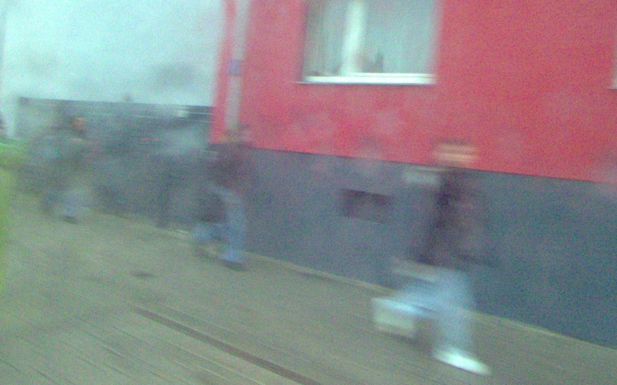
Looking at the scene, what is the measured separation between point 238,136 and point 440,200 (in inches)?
114

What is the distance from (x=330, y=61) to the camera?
6.88 meters

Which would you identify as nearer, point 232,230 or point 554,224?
point 554,224

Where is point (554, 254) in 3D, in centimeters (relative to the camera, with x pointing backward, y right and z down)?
(-485, 238, 57)

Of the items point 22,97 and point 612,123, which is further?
point 22,97

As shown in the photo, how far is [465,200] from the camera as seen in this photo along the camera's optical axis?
3853mm

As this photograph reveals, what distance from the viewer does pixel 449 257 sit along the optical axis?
3.66 meters

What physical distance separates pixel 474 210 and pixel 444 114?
1836mm

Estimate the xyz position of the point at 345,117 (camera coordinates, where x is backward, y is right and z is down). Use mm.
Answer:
(-6023, 457, -873)

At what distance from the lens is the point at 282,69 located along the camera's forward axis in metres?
6.50

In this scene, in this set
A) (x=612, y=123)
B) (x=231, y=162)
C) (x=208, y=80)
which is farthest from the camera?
(x=208, y=80)

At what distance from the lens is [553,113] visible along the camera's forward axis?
481cm

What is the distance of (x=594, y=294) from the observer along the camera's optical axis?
4655 mm

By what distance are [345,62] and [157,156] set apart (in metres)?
3.41

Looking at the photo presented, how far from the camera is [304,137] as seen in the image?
6327 millimetres

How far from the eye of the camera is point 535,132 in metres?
4.90

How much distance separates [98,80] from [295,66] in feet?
23.0

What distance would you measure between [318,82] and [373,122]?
105 cm

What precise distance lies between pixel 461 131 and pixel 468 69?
63cm

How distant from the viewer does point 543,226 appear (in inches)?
191

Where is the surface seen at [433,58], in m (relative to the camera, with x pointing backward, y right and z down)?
(-5.99, 1.52, -1.57)

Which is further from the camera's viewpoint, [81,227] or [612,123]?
[81,227]

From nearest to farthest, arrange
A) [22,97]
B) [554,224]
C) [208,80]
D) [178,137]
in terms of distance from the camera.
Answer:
[554,224] < [178,137] < [22,97] < [208,80]
